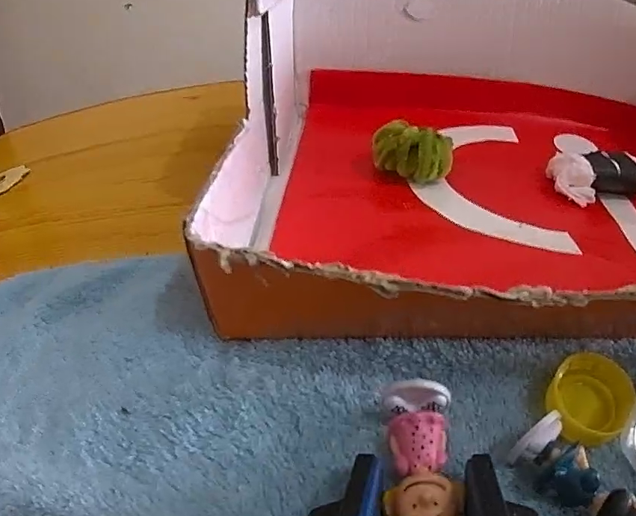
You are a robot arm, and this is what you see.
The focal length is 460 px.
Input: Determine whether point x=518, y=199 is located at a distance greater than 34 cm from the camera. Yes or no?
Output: No.
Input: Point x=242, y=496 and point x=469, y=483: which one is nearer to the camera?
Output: point x=469, y=483
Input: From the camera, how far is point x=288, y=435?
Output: 13 cm from the camera.
